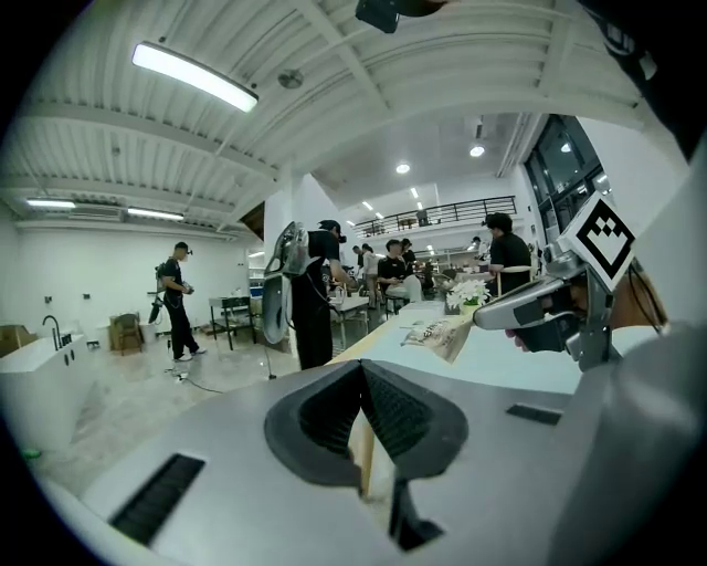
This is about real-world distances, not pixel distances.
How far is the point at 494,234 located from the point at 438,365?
1.69 meters

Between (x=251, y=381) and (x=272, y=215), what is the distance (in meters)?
2.49

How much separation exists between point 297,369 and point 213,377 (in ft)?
3.26

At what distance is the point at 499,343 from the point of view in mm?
399

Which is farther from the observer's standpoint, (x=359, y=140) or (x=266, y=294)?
(x=359, y=140)

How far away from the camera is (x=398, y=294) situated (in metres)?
2.20

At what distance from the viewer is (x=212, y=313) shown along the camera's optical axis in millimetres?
2652

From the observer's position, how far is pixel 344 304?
1.36m

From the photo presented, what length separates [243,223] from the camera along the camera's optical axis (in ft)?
11.76

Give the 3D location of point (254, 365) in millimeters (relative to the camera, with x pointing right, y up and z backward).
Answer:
(-1305, -1085, -1777)

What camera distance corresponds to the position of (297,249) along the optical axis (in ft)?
3.38

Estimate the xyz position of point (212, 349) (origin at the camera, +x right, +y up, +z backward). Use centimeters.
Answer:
(-242.2, -117.3, -214.0)

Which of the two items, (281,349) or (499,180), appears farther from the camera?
(499,180)

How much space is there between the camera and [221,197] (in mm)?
2622

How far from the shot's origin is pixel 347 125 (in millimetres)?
1581

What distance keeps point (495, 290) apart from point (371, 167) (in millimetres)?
6517

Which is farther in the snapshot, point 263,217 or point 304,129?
point 263,217

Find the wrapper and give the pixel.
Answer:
(442,335)
